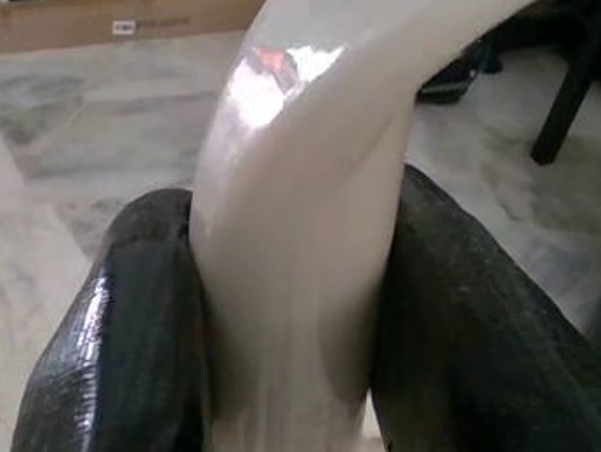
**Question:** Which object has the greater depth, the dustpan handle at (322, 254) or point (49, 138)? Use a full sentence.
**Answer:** Comparing how far the dustpan handle at (322, 254) and point (49, 138) are from the camera, the farther is point (49, 138).

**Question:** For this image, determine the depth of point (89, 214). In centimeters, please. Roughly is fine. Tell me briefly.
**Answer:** The depth of point (89, 214) is 106 centimetres.

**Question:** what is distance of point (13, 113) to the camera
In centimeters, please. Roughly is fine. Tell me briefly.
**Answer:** The range from the camera to point (13, 113) is 122 centimetres.

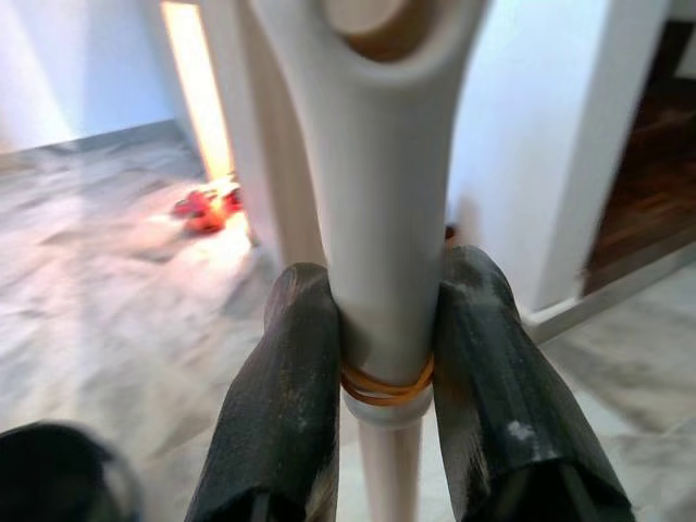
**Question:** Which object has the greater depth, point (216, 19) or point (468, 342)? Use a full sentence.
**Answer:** Comparing how far point (216, 19) and point (468, 342) are from the camera, the farther is point (216, 19).

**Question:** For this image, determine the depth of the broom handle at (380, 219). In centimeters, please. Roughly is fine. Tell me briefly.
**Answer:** The depth of the broom handle at (380, 219) is 7 centimetres.

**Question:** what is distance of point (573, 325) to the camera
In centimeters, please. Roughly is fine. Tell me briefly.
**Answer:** The range from the camera to point (573, 325) is 103 centimetres.

